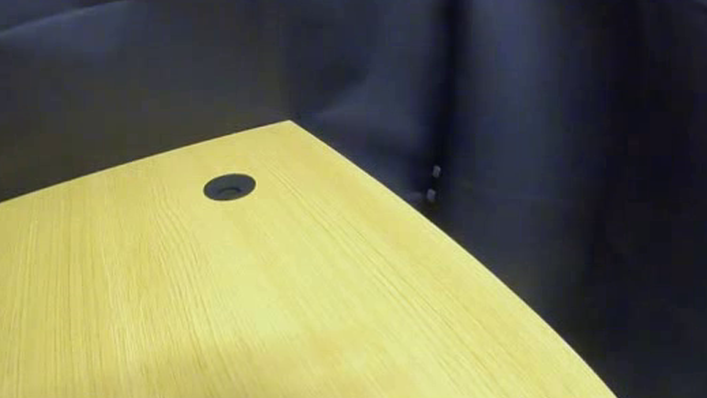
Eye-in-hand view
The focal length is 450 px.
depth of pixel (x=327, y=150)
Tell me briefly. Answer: The camera is 20.8 inches from pixel (x=327, y=150).
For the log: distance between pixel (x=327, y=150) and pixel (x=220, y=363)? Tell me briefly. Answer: Roughly 13.2 inches in a straight line.
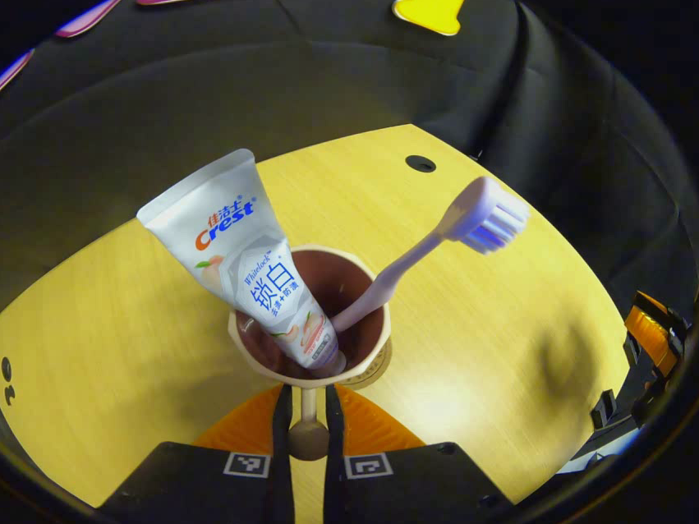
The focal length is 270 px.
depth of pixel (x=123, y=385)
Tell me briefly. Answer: The camera is 6.7 inches from pixel (x=123, y=385).
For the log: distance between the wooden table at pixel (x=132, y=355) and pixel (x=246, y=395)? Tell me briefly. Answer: Roughly 5.5 inches in a straight line.
